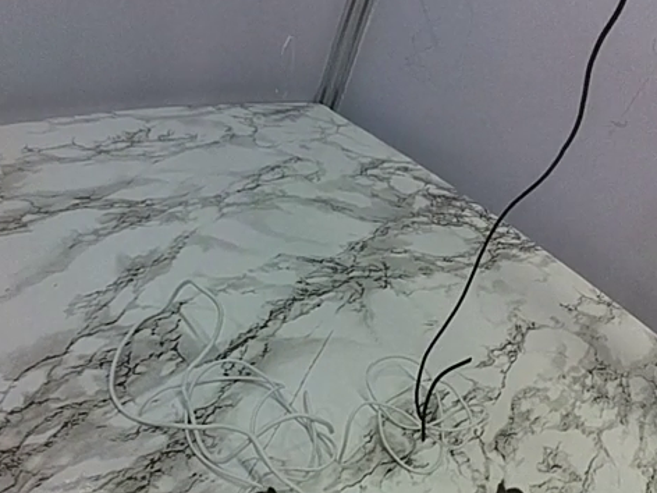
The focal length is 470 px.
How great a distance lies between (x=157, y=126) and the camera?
51.6cm

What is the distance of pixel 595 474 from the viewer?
25.1 cm

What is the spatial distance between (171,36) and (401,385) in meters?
0.509

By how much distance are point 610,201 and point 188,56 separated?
0.572m

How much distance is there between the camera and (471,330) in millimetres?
350

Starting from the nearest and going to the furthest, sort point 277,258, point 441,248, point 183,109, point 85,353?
point 85,353 → point 277,258 → point 441,248 → point 183,109

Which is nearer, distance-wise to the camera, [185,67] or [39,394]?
[39,394]

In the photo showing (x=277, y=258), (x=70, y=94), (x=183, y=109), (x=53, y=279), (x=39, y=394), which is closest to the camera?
(x=39, y=394)

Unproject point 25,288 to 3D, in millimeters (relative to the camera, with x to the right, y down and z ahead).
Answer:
(-200, 25, 266)

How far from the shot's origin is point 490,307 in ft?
1.260

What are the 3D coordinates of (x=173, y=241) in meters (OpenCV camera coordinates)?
(-0.119, -0.004, 0.348)

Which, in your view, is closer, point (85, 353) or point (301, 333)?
point (85, 353)

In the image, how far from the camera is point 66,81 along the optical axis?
1.598 ft

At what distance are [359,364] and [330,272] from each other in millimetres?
94

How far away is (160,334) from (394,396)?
148 millimetres

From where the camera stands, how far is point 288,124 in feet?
2.030

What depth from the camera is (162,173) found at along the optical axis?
42.8 cm

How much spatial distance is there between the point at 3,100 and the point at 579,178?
0.698 meters

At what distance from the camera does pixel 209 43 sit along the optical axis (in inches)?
23.21

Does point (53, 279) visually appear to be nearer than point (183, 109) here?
Yes

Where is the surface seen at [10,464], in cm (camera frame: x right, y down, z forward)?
(-15.6, 10.0, 17.4)

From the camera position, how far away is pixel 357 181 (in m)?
0.523

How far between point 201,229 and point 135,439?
0.643 ft
